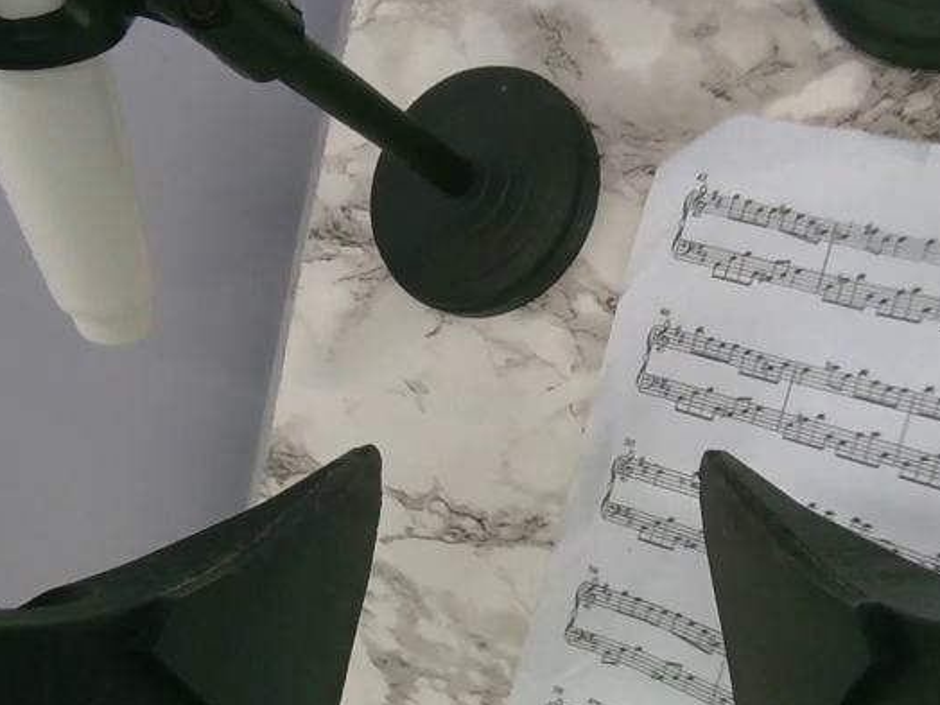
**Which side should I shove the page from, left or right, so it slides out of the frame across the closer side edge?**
left

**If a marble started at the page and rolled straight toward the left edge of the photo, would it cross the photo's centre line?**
yes

